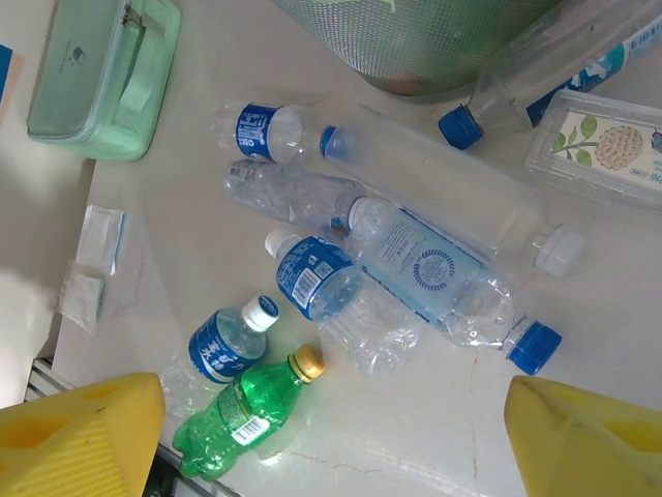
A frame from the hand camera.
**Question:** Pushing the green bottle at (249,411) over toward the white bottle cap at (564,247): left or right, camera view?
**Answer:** Right.

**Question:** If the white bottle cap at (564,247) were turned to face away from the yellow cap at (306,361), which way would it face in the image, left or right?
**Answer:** Right.

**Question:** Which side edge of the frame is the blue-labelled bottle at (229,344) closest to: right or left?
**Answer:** Left.

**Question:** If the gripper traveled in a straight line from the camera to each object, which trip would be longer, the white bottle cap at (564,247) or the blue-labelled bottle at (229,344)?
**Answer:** The blue-labelled bottle.

